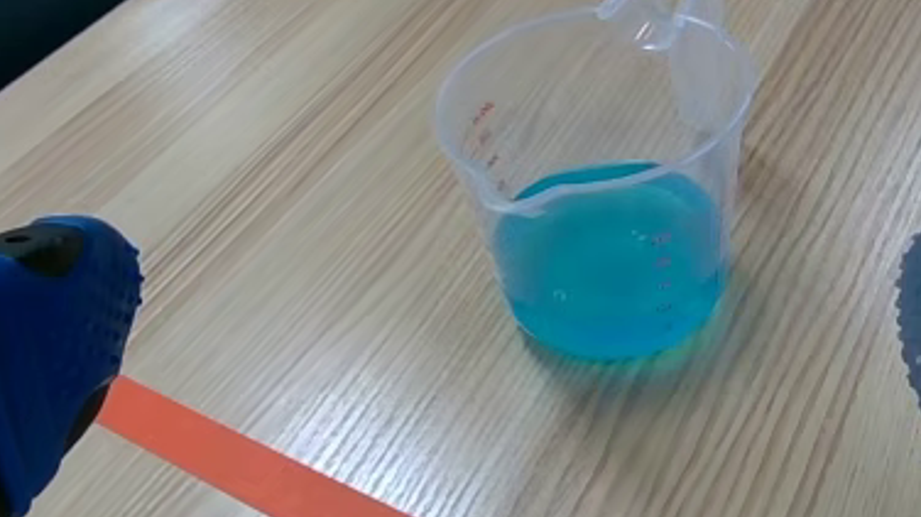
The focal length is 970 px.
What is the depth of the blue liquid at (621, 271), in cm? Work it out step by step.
Physical size ≈ 6.8 cm
Endpoints: (504, 295), (720, 251)
Size in pixels = sqrt((720 - 504)^2 + (295 - 251)^2) = 220 px
Depth = focal length * physical size / size in pixels = 970 * 6.8 / 220 = 30.0 cm
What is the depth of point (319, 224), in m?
0.401
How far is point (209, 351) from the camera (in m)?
0.360
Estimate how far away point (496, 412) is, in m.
0.310
